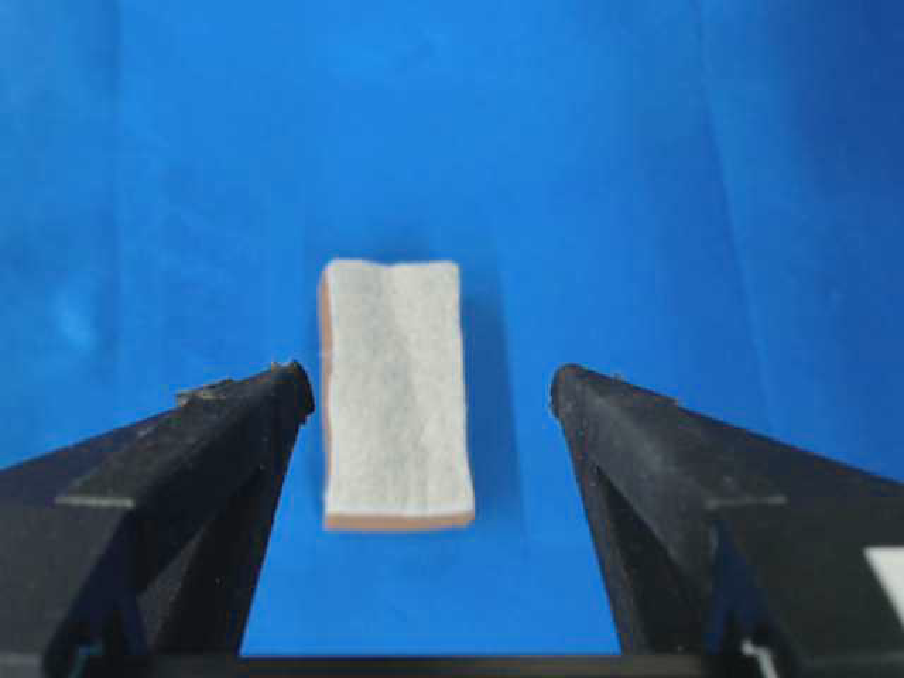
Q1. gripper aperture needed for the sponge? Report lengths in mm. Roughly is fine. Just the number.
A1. 56

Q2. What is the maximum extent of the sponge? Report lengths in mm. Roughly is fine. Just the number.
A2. 110

